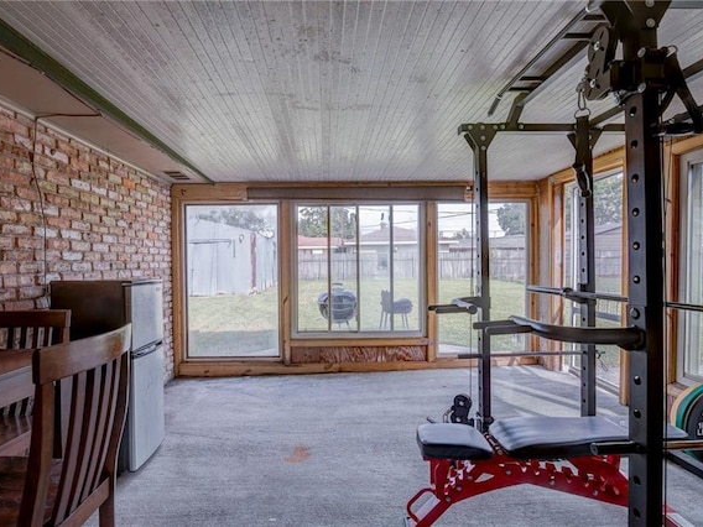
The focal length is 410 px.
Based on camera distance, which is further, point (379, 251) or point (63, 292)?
point (379, 251)

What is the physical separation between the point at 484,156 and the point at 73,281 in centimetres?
279

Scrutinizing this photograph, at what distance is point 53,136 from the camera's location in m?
2.80

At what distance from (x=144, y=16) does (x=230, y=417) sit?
10.0 ft

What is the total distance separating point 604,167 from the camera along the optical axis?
3992mm

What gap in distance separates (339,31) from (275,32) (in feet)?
0.90

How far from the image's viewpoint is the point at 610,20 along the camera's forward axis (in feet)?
4.44

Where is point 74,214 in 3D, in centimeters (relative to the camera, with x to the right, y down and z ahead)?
(-205, -36, 299)

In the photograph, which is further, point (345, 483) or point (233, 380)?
point (233, 380)

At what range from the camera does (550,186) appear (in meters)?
4.91

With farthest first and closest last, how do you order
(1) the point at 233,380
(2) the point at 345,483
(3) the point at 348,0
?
(1) the point at 233,380 > (2) the point at 345,483 > (3) the point at 348,0

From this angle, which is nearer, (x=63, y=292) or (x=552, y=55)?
(x=552, y=55)

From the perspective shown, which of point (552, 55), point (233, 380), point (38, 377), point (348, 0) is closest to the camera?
point (38, 377)

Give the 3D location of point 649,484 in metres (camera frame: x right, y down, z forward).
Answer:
(0.87, 0.65, 1.20)

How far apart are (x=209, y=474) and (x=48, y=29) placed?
2.54m

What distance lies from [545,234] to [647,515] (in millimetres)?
4278

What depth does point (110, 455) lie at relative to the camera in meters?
1.47

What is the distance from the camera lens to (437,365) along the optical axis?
5.09m

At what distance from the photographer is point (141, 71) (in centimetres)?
208

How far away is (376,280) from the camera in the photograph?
204 inches

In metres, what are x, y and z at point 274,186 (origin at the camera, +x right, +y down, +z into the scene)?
(-0.94, -0.94, 4.93)

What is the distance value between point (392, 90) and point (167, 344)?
3.85 meters

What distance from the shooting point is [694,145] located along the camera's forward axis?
9.93 ft
